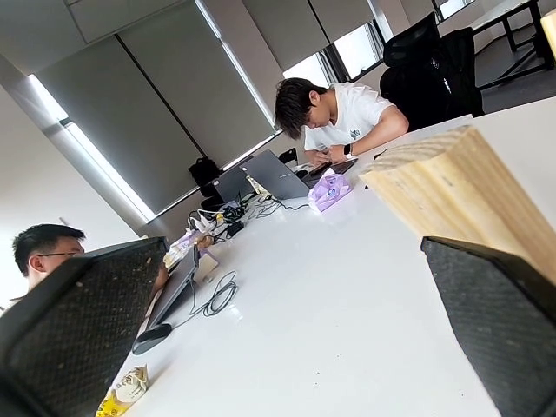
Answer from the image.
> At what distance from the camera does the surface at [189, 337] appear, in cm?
58.0 centimeters
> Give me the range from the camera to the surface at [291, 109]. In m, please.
1.065 meters
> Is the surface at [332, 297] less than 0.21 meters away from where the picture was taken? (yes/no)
no
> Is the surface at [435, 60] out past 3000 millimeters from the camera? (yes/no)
no
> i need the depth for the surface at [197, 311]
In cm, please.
66.9 centimeters
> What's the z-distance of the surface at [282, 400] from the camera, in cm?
31.7 centimeters
